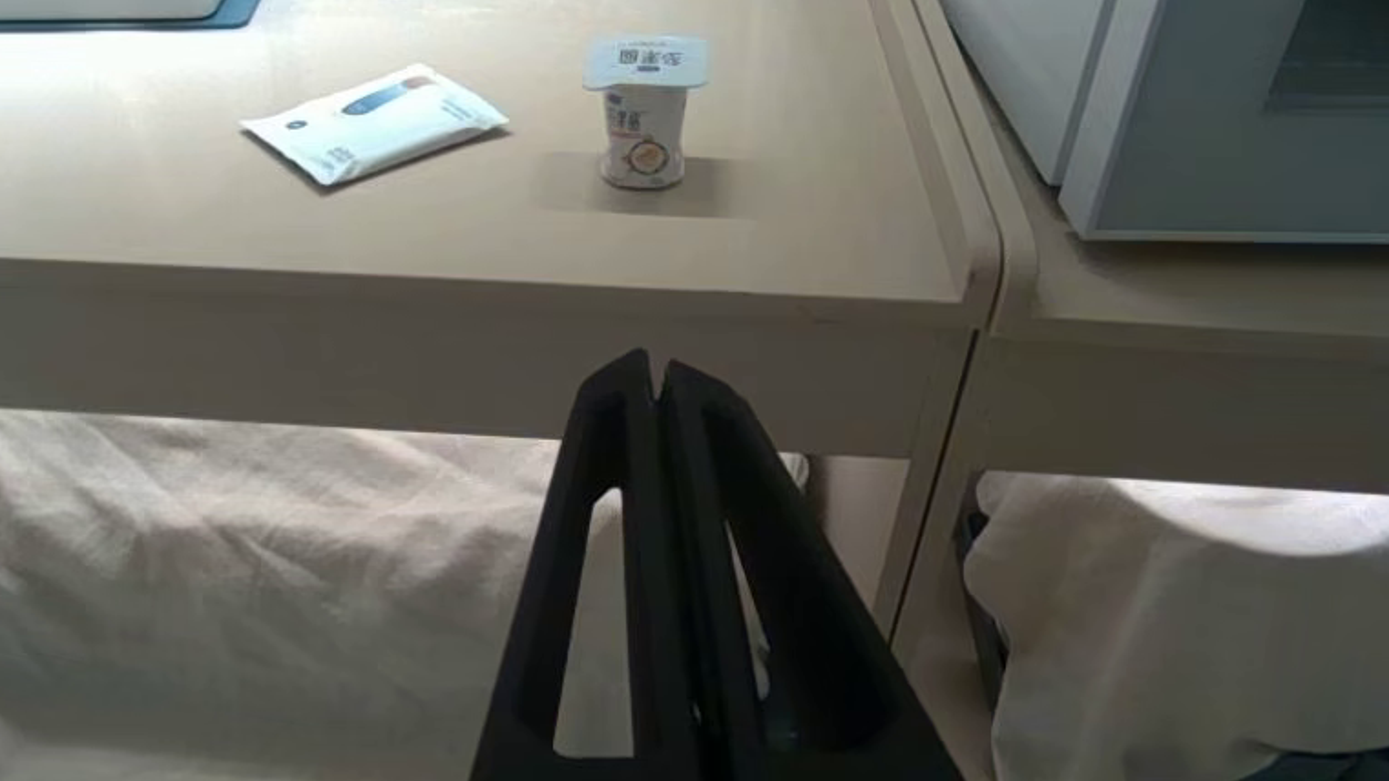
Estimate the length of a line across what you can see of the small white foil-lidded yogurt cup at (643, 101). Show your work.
Physical span ≈ 7.9 cm
Edge pixels: (638, 189), (648, 36)
Span in the image = sqrt((648 - 638)^2 + (189 - 36)^2) = 153 px
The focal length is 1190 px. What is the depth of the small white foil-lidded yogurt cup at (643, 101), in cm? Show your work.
Depth = focal length * physical span / span in the image = 1190 * 7.9 / 153 = 61.4 cm
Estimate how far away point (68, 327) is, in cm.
60.7
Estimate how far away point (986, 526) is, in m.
0.916
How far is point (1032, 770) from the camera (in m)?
0.903
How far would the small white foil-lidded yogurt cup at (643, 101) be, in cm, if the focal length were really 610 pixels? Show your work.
Depth = focal length * physical span / span in the image = 610 * 7.9 / 153 = 31.5 cm
